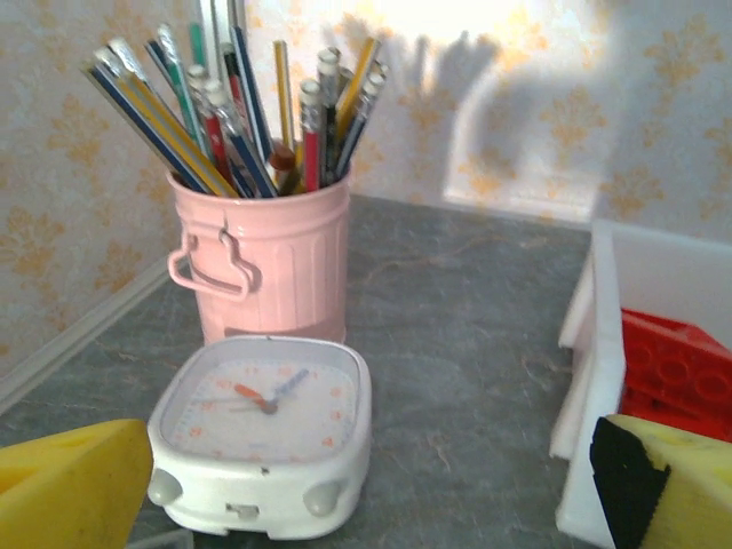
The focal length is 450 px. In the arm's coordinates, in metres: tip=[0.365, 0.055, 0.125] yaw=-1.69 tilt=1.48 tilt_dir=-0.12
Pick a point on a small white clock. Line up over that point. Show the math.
Small white clock: at (264, 429)
Spot straight below the gripper: below the picture
Gap right in the picture ≈ -0.038 m
Gap up in the picture ≈ 0.066 m
Picture right, in the arm's axes = (cos(yaw), sin(yaw)) = (cos(-1.69), sin(-1.69)) = (-0.119, -0.993)
Picture up, in the arm's axes = (-sin(yaw), cos(yaw)) = (0.993, -0.119)
Move = gap right · picture right + gap up · picture up = -0.038 · (-0.119, -0.993) + 0.066 · (0.993, -0.119) = (0.070, 0.030) m
Goal = tip + move = (0.365, 0.055) + (0.070, 0.030) = (0.435, 0.085) m
Distance to move = √(0.070² + 0.030²) = 0.076 m
Lined up before the move (within 0.02 m)? 0.076 ≥ 0.02, so no
